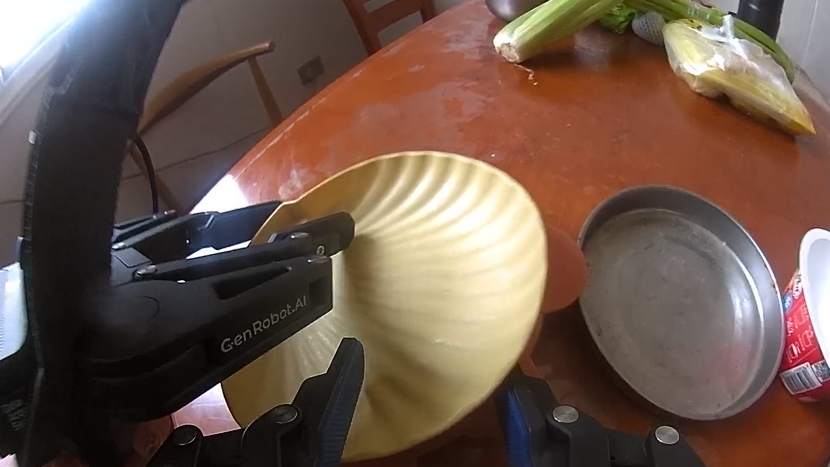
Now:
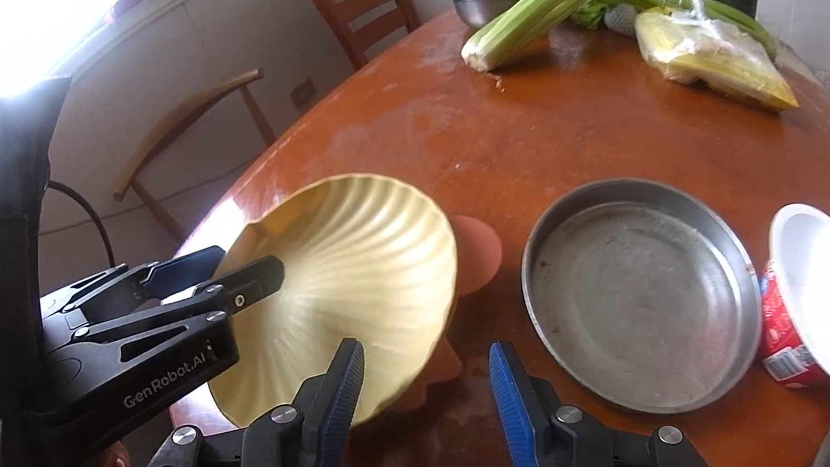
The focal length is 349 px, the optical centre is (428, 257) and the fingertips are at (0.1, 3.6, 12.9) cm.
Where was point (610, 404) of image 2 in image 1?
[651, 409]
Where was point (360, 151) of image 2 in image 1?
[388, 130]
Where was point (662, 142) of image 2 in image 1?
[690, 153]
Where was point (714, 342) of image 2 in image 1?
[739, 354]
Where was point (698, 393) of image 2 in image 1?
[725, 403]
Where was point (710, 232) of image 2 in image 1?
[739, 246]
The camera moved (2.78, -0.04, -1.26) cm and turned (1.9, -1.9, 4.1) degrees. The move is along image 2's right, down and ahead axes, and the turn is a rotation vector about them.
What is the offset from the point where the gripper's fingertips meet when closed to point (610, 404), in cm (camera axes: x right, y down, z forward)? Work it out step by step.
Match in image 1: (651, 409)
Lens distortion: too large to triangulate
Depth by eye: about 12.2 cm
Right of the camera: about 7.6 cm
Down from the camera: about 6.2 cm
From the fingertips = (right, down, depth) - fingertips = (7.6, 6.2, 12.2) - (0.1, 3.6, 12.9) = (7.5, 2.6, -0.7) cm
Between the fingers? no
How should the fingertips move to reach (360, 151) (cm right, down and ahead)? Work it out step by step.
Match in image 1: (388, 130)
Lens distortion: small
Corrected for the turn = (388, 130) rotated by (-1.9, 1.9, -4.1) degrees = (392, 146)
Disparity in x = 392 - 360 = 32 px
Pixels from centre = 392 - 428 = -36 px
Depth = (focal length * move right - pixels from centre * move ahead) / disparity = (349 * 2.78 - (-36) * (-1.26)) / 32 = (970.22 - 45.36) / 32 = 924.86 / 32 = 28.9 cm
Right of the camera: about -5.9 cm
Down from the camera: about -9.2 cm
From the fingertips = (right, down, depth) - fingertips = (-5.9, -9.2, 28.9) - (0.1, 3.6, 12.9) = (-6.0, -12.8, 16.0) cm
Between the fingers? no
